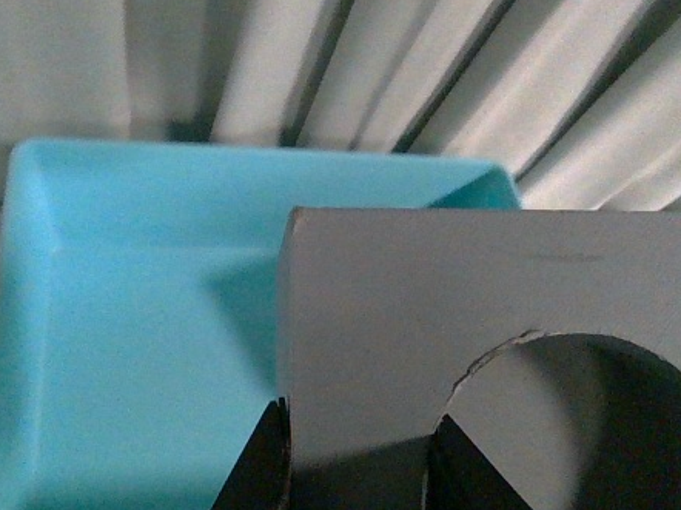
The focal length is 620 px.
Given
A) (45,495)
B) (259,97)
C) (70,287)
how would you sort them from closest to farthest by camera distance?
(45,495)
(259,97)
(70,287)

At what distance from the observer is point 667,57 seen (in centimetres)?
40.7

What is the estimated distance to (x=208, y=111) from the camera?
394 mm

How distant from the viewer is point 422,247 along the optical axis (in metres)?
0.098

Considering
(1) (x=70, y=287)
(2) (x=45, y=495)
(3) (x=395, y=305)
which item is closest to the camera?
(3) (x=395, y=305)

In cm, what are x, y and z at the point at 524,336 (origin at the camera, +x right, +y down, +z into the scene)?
(2.8, 1.3, 9.6)

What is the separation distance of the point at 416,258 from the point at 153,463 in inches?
11.91

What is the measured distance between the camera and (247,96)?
1.207 feet

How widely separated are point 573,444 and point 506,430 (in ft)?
0.040

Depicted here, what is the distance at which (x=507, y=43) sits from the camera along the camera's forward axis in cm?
37.4

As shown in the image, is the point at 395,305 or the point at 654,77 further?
the point at 654,77

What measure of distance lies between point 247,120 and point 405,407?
32.1 cm

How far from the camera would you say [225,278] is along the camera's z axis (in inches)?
17.35

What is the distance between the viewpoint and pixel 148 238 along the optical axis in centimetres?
42.4

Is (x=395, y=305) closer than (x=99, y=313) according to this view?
Yes

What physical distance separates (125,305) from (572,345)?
34.6cm

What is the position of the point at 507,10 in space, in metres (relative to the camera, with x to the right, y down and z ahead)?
(0.096, -0.141, 0.369)

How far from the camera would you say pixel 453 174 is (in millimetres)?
436

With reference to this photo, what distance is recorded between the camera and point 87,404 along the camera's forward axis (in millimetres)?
357

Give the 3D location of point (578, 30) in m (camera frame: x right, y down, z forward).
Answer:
(0.138, -0.131, 0.376)

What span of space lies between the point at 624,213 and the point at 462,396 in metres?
0.040

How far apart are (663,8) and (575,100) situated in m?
0.075

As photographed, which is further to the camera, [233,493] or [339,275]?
[339,275]
